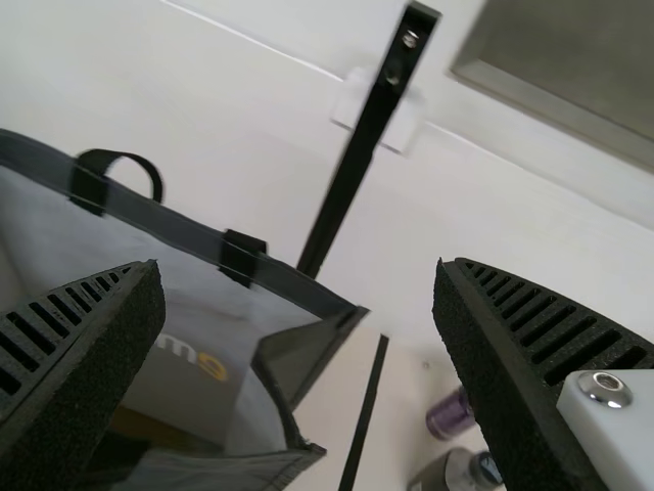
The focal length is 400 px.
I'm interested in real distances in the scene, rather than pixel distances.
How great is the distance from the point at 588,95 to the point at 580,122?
0.129 feet

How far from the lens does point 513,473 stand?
0.07 m

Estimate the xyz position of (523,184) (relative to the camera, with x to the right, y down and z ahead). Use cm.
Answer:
(24.5, -7.5, 50.0)

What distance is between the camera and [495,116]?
2.010 feet

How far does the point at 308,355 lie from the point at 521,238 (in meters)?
0.38

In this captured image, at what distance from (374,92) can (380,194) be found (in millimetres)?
149

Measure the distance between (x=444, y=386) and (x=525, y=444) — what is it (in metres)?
0.72

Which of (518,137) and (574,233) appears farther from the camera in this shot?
(518,137)

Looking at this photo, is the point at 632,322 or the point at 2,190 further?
the point at 632,322

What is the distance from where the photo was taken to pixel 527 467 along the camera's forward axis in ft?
0.21

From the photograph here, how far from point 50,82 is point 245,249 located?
0.60 m

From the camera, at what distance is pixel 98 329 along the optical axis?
0.08m

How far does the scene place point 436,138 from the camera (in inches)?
19.57

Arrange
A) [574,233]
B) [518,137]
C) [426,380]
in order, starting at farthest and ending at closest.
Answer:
1. [426,380]
2. [518,137]
3. [574,233]

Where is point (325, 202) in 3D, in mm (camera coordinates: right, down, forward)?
(-3, -64, 602)

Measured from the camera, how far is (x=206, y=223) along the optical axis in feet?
2.35

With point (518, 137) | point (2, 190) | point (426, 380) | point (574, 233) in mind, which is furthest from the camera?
point (426, 380)

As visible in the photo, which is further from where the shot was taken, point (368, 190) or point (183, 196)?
point (183, 196)

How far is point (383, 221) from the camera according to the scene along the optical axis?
0.60 meters

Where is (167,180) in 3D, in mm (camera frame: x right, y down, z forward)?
(-274, -110, 684)

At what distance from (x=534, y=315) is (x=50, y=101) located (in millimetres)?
798

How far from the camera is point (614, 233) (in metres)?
0.50

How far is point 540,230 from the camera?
0.53 meters
